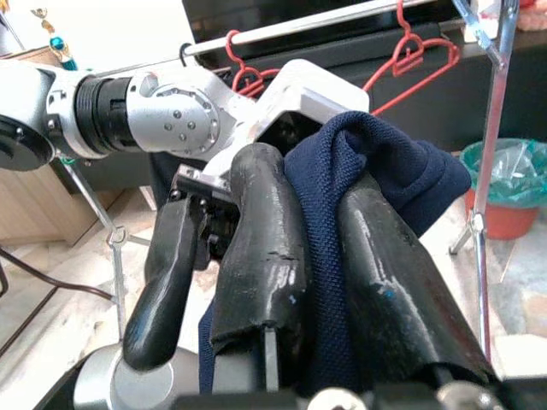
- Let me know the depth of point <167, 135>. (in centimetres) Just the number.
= 24.5
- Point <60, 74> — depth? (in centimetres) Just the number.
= 25.1
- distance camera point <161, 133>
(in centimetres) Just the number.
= 24.4
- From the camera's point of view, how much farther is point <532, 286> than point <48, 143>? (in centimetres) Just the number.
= 66.2
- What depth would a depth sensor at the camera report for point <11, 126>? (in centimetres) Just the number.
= 23.4
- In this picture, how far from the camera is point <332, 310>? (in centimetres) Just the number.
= 6.4
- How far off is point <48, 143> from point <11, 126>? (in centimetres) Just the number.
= 2.4
